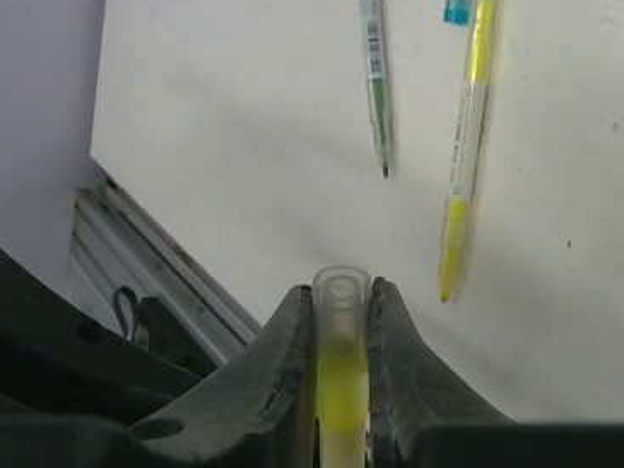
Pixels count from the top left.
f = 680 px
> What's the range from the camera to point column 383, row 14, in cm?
approximately 31.3 cm
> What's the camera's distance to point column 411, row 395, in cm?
approximately 8.6 cm
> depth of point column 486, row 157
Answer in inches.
approximately 10.5 in
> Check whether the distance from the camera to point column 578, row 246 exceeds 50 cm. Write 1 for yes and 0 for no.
0
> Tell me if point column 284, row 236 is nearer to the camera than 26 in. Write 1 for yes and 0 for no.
1
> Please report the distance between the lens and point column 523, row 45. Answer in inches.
approximately 9.8 in
